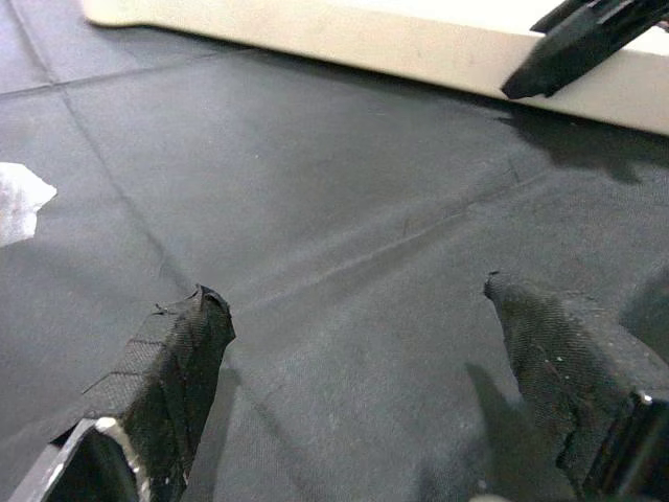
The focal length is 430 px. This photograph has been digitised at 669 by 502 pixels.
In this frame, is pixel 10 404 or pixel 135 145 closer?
pixel 10 404

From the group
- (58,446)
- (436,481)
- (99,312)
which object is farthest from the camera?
(99,312)

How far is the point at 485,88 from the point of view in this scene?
0.251m

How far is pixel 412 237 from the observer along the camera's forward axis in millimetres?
183

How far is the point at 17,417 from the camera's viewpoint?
0.125 meters

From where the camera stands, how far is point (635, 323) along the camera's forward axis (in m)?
0.161

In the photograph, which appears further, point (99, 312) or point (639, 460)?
point (99, 312)

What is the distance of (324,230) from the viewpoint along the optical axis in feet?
0.603

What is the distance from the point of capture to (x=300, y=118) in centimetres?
24.6

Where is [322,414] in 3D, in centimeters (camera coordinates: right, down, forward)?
(-0.6, 5.1, 13.0)

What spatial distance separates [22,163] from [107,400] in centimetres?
20.1

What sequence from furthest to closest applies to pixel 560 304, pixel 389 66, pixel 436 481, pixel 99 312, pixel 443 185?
pixel 389 66 > pixel 443 185 > pixel 99 312 > pixel 436 481 > pixel 560 304

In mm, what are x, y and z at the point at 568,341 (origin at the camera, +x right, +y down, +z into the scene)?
(39, 16, 74)

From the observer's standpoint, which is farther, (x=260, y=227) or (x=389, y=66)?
(x=389, y=66)

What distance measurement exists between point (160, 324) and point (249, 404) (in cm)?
6.2

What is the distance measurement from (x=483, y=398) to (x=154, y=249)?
0.138 metres

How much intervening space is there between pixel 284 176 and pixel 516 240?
111 mm

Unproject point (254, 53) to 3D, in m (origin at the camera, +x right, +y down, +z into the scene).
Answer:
(-0.062, -0.136, 0.300)

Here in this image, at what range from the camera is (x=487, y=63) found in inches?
9.60

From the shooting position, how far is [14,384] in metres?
0.132

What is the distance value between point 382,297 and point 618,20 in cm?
17.3

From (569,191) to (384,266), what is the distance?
108 millimetres

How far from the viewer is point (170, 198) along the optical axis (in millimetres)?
200
